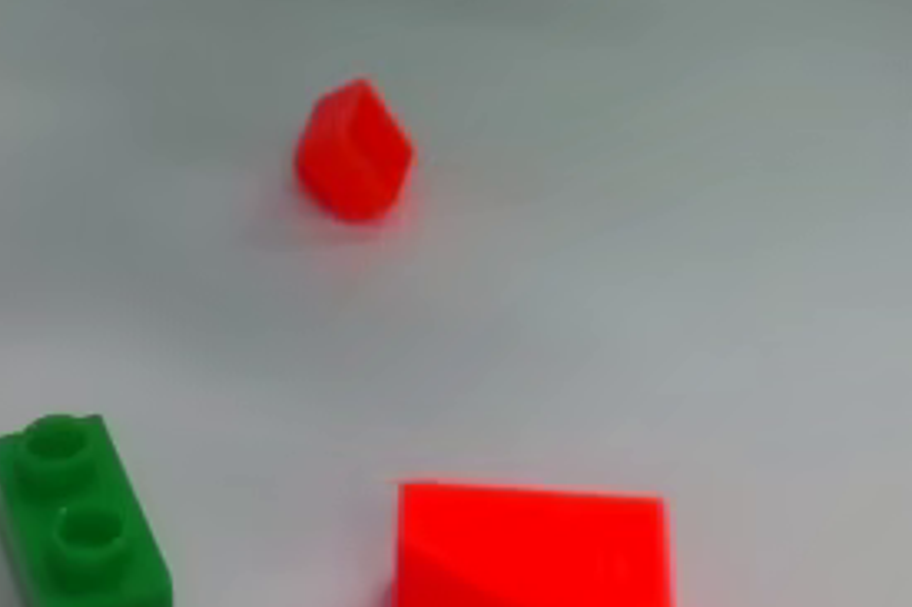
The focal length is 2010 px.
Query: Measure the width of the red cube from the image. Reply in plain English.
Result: For the red cube, the width is 0.019 m.
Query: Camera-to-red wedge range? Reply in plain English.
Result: The red wedge lies at roughly 0.226 m from the camera.
